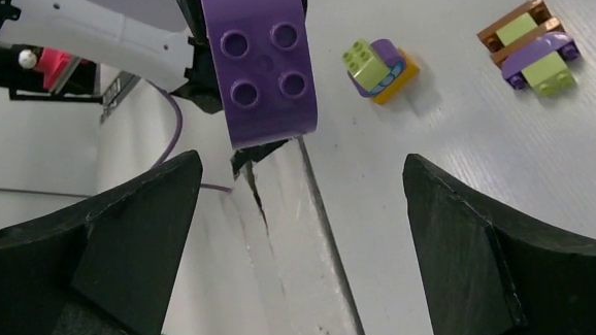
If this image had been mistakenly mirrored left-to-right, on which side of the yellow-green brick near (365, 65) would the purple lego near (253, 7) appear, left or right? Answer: Right
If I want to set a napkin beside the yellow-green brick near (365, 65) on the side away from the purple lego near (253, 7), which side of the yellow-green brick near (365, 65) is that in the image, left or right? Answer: Right
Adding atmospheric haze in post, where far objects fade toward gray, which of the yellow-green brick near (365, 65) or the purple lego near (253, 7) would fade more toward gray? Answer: The yellow-green brick
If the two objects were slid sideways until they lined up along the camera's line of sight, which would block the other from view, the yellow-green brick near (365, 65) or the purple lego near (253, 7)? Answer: The purple lego
